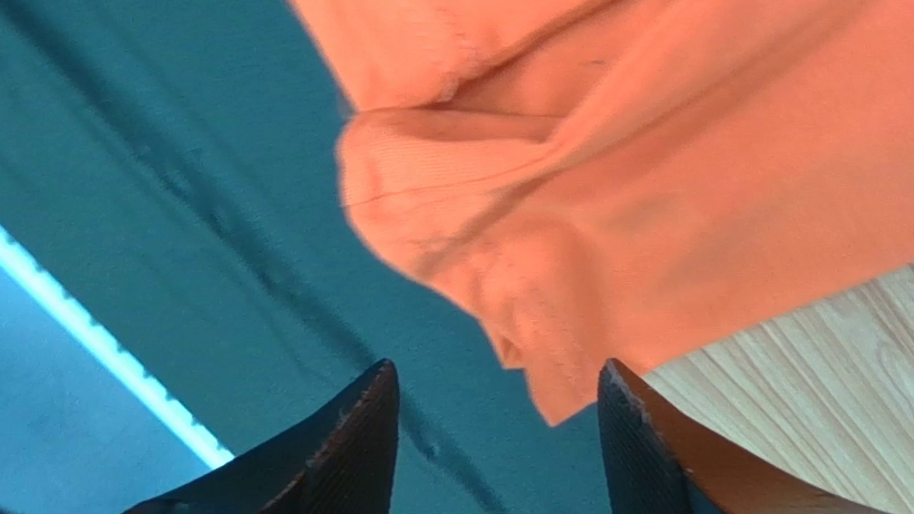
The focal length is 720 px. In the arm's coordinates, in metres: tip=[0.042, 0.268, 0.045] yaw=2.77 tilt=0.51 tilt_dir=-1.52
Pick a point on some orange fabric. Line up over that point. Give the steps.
Orange fabric: at (715, 91)
Going straight down, the gripper lands at: (524, 317)
Error right in the image ≈ 0.038 m
Error up in the image ≈ 0.054 m
Image right, in the arm's axes = (cos(yaw), sin(yaw)) = (cos(2.77), sin(2.77)) = (-0.932, 0.363)
Image up, in the arm's axes = (-sin(yaw), cos(yaw)) = (-0.363, -0.932)
Move = error right × image right + error up × image up = 0.038 × (-0.932, 0.363) + 0.054 × (-0.363, -0.932) = (-0.055, -0.037) m
New position = tip + move = (0.042, 0.268) + (-0.055, -0.037) = (-0.013, 0.231) m
Distance to move = √((-0.055)² + (-0.037)²) = 0.066 m
Lined up before the move (within 0.02 m)? 0.066 ≥ 0.02, so no
